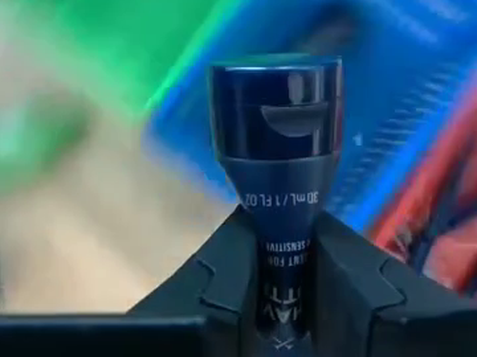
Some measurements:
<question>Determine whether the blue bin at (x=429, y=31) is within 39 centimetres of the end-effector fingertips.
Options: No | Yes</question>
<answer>Yes</answer>
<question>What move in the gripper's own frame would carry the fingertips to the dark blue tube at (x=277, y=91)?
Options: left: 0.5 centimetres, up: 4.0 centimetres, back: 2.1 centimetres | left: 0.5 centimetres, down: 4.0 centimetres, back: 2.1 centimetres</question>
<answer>left: 0.5 centimetres, up: 4.0 centimetres, back: 2.1 centimetres</answer>
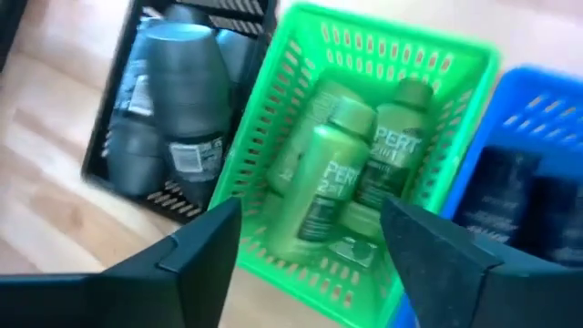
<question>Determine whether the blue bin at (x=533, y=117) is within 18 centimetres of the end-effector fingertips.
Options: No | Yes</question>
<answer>Yes</answer>
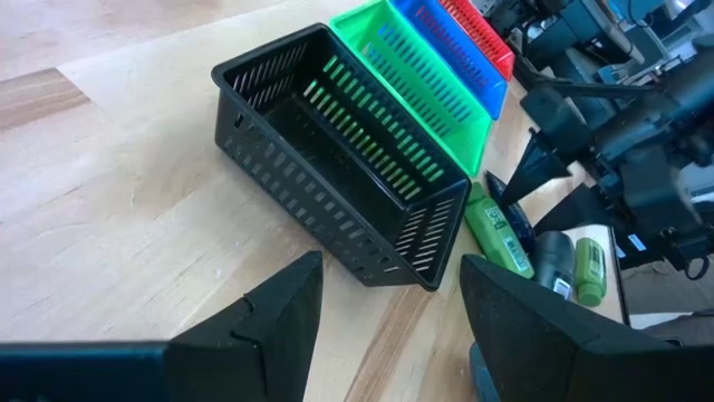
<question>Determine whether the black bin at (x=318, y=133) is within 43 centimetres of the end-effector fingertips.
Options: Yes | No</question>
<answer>Yes</answer>
